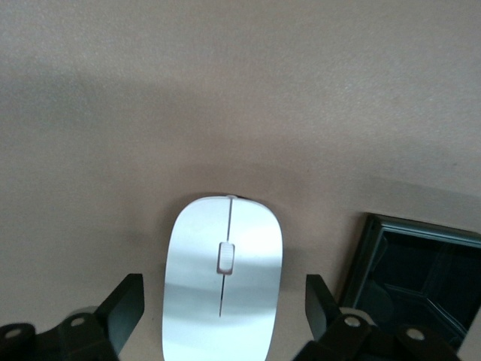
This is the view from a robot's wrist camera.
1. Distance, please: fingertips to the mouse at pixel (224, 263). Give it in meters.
0.03
